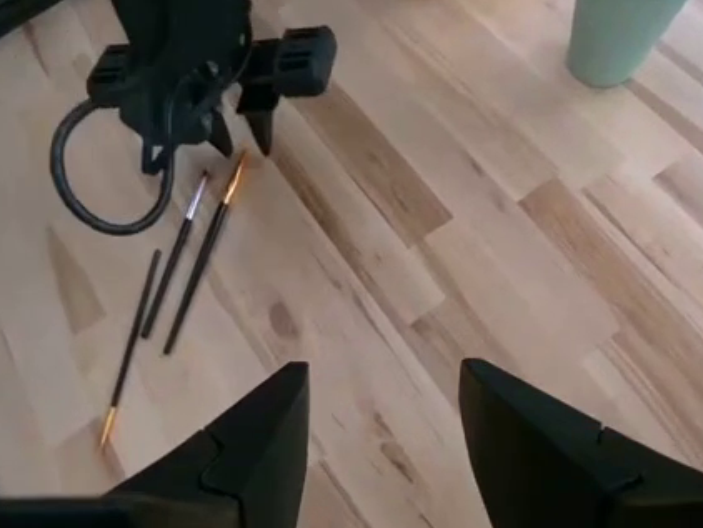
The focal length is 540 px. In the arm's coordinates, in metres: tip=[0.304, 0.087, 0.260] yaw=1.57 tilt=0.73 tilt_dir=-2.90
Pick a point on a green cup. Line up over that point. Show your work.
Green cup: at (622, 17)
Spot straight below the gripper: (443, 450)
Offset right in the image ≈ 0.139 m
Offset up in the image ≈ 0.274 m
Image right, in the arm's axes = (cos(yaw), sin(yaw)) = (cos(1.57), sin(1.57)) = (0.001, 1.000)
Image up, in the arm's axes = (-sin(yaw), cos(yaw)) = (-1.000, 0.001)
Move = offset right × image right + offset up × image up = 0.139 × (0.001, 1.000) + 0.274 × (-1.000, 0.001) = (-0.274, 0.139) m
Target = tip + move = (0.304, 0.087) + (-0.274, 0.139) = (0.030, 0.226) m
Distance to move = √((-0.274)² + 0.139²) = 0.307 m
Lined up before moving (within 0.02 m)? 0.307 ≥ 0.02, so no
